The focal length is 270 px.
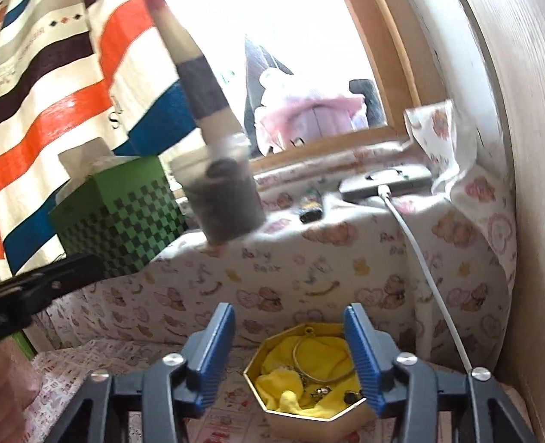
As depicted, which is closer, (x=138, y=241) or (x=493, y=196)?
(x=493, y=196)

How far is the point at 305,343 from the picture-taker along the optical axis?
0.25m

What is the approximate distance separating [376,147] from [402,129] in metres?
0.06

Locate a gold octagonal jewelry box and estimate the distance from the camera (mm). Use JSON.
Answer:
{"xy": [314, 414], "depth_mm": 154}

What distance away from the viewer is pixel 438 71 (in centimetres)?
24.0

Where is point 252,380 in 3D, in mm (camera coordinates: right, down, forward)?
(-21, 143, 209)

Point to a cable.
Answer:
(421, 261)

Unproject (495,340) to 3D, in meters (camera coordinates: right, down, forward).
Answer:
(0.249, 0.130, 0.193)

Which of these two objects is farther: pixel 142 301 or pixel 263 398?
pixel 142 301

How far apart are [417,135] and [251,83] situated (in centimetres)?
30.9

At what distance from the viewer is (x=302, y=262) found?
24.3cm

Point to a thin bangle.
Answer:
(314,374)

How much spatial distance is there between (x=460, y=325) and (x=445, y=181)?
16.4cm

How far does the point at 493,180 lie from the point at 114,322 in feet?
1.93

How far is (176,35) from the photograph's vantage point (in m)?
0.20

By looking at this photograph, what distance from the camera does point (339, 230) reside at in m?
0.23

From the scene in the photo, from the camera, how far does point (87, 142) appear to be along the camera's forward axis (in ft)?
1.05

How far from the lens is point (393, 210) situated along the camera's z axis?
19.8 cm

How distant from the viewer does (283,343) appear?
25.1 centimetres

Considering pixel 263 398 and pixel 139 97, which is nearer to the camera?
pixel 263 398
